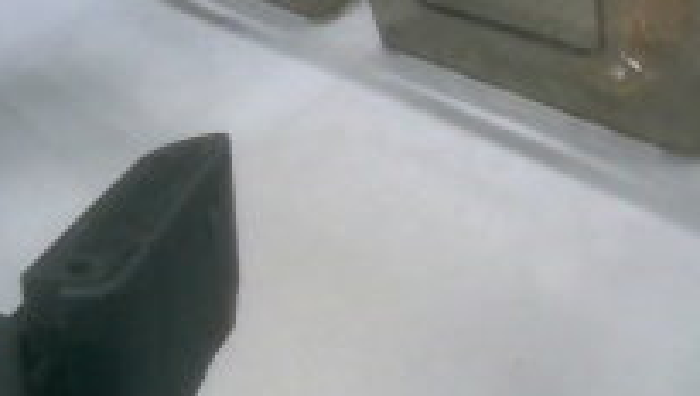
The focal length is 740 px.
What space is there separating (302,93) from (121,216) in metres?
0.23

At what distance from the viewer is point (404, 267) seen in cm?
22.9

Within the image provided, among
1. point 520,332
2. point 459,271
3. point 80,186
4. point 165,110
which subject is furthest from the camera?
point 165,110

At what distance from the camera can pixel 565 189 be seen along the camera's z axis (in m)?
0.23

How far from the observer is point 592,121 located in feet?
0.81

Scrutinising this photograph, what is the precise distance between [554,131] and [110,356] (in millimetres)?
209

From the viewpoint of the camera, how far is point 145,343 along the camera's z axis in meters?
0.07

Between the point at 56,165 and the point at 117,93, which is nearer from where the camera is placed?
the point at 56,165

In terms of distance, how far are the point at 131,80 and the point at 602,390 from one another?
0.842 ft

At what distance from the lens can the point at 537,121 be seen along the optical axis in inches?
10.16

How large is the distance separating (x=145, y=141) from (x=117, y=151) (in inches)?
0.46

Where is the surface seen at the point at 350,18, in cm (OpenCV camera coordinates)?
(0.0, -8.4, 34.0)

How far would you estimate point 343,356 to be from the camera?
0.702ft

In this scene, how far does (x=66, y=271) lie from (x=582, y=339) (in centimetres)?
15.6

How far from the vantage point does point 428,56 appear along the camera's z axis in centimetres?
29.4

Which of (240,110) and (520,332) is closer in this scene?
(520,332)

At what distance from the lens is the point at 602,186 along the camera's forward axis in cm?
22.9

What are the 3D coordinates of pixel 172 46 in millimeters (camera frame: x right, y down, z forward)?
(-86, -75, 367)

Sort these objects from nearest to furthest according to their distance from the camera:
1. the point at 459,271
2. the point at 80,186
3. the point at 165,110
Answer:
1. the point at 459,271
2. the point at 80,186
3. the point at 165,110

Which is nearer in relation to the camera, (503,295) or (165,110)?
(503,295)

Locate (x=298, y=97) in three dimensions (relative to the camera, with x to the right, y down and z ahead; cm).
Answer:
(-2.1, -4.2, 30.8)

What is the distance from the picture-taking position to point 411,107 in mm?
283

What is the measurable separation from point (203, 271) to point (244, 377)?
5.45 inches
